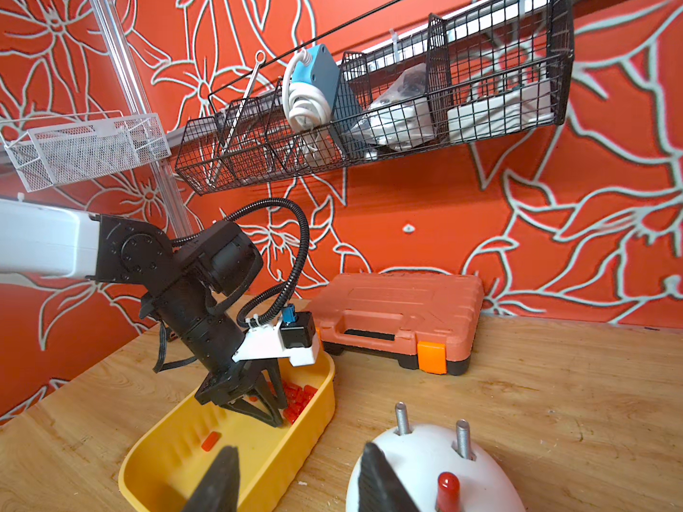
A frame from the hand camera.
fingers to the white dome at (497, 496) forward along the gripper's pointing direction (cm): 5.5
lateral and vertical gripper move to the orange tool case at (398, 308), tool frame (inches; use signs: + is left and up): (-5.8, -6.7)
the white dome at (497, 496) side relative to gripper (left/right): right
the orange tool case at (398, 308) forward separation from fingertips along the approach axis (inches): 14.3
